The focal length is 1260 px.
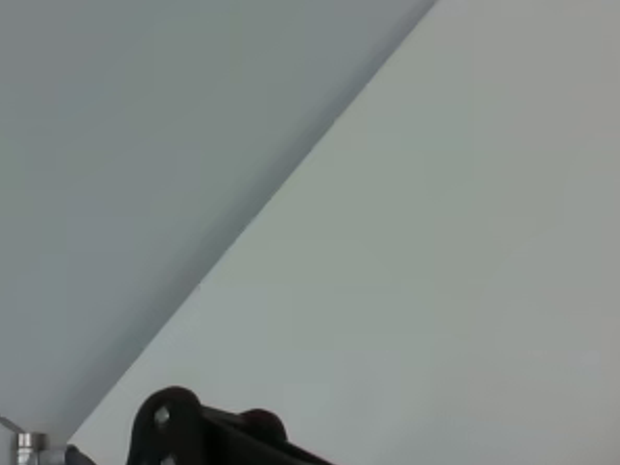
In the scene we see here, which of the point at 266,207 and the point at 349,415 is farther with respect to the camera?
the point at 266,207

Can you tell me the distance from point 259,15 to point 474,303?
226 millimetres

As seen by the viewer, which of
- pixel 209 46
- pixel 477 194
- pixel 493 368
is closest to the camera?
pixel 493 368

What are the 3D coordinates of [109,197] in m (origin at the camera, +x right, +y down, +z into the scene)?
(-0.108, -0.019, 0.677)

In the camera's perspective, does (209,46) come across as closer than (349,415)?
No

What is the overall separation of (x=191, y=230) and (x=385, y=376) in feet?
0.622

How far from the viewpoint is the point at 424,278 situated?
22.88 inches

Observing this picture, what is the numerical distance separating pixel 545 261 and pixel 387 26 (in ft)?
0.790

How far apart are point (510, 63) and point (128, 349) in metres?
0.262

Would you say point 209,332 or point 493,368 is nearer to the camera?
point 493,368

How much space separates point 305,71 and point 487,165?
0.152 m

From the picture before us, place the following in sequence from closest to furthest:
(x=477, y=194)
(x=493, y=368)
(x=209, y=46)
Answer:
1. (x=493, y=368)
2. (x=477, y=194)
3. (x=209, y=46)

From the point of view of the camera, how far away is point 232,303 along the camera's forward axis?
0.670 m

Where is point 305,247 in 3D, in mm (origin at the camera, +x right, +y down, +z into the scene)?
(-2, 8, 658)

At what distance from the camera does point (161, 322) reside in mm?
715

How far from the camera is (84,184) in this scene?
26.27 inches

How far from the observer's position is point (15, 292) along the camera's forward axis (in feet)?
2.187

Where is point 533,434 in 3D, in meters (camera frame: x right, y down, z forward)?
(0.083, 0.076, 0.487)

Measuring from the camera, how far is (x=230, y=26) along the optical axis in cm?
68.3

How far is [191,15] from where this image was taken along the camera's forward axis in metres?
0.669

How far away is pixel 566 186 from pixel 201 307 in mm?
221

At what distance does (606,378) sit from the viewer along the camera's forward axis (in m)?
0.481

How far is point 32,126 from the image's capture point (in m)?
0.644
